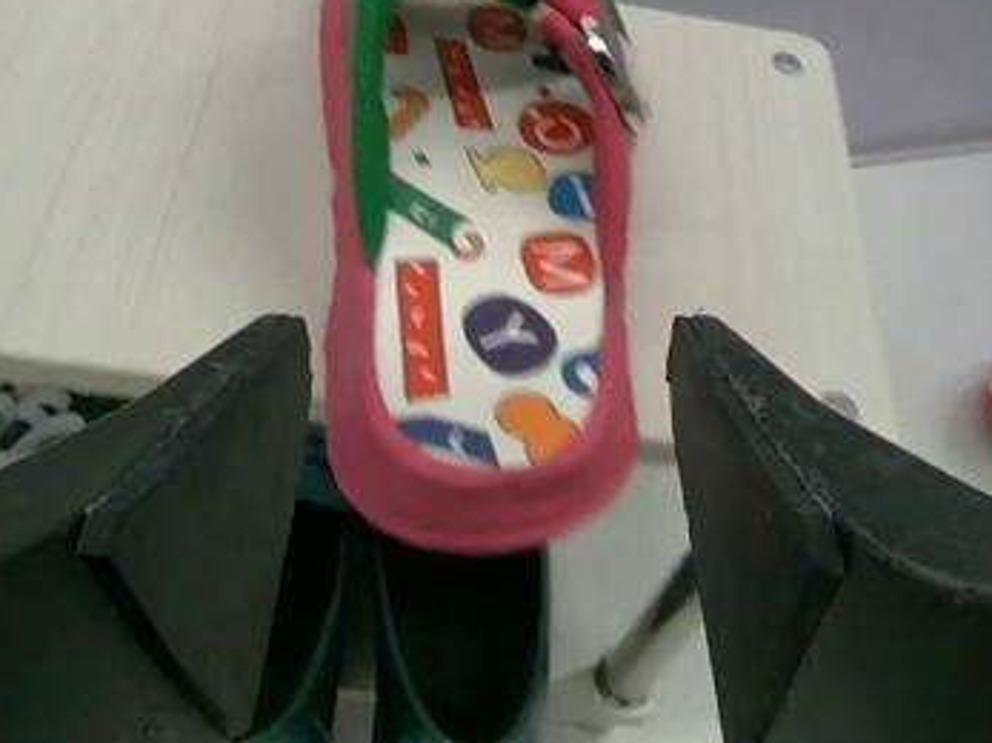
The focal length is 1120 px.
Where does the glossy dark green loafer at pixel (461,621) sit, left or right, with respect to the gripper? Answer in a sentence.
The answer is left.

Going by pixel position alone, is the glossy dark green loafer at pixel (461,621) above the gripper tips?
No.

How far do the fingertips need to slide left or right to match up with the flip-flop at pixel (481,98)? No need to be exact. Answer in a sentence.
It's 1 centimetre to the left.

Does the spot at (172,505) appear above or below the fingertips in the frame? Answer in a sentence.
The spot at (172,505) appears below the fingertips in the frame.

